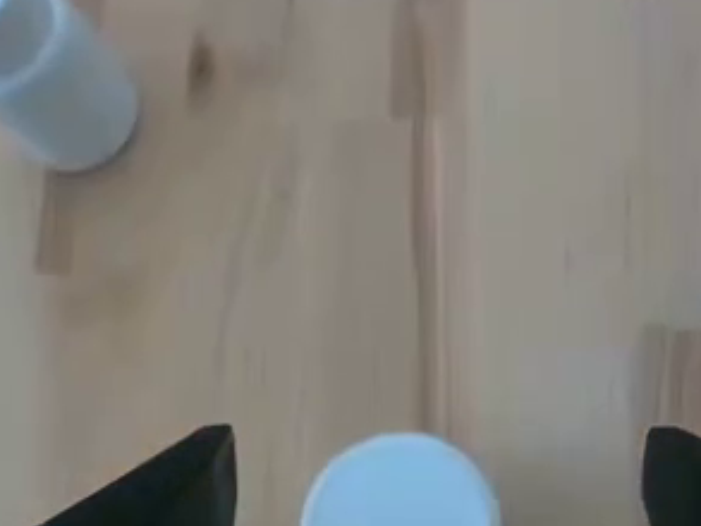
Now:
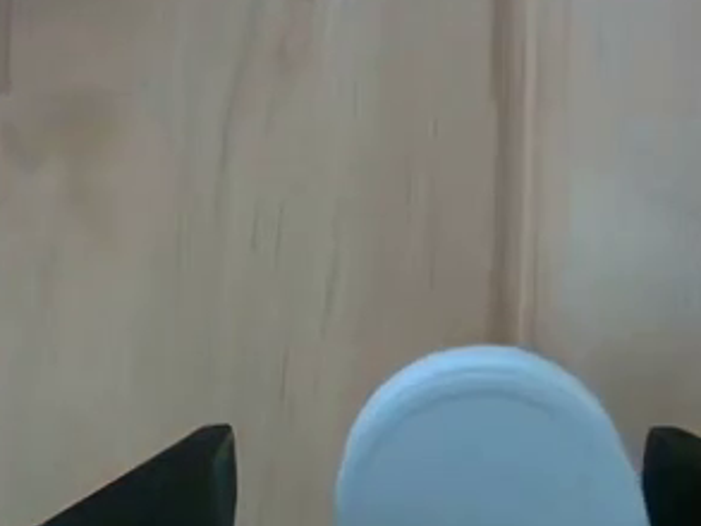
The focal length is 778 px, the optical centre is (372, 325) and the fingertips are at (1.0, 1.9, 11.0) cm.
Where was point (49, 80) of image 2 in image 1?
[99, 261]
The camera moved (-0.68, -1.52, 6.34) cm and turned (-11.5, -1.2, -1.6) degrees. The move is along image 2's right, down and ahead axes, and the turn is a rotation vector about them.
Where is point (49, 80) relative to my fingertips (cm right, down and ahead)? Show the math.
In image 1: (99, 261)
Lens distortion: small
With the camera's turn undone = (99, 261) rotated by (11.5, 1.2, 1.6) degrees = (111, 92)
Disparity in x = 111 - 49 = 62 px
Pixels from centre = 111 - 372 = -261 px
Depth = (focal length * move right - pixels from centre * move ahead) / disparity = (778 * (-0.68) - (-261) * 6.34) / 62 = (-529.04 - (-1654.74)) / 62 = 1125.7 / 62 = 18.2 cm
Right of the camera = (x - centre x) * depth / focal length = (49 - 372) * 18.2 / 778 = -7.6 cm
Down from the camera = (y - centre y) * depth / focal length = (80 - 325) * 18.2 / 778 = -5.7 cm
From the fingertips = (right, down, depth) - fingertips = (-7.6, -5.7, 18.2) - (1.0, 1.9, 11.0) = (-8.6, -7.6, 7.2) cm
Would the fingertips close on that exact spot? no
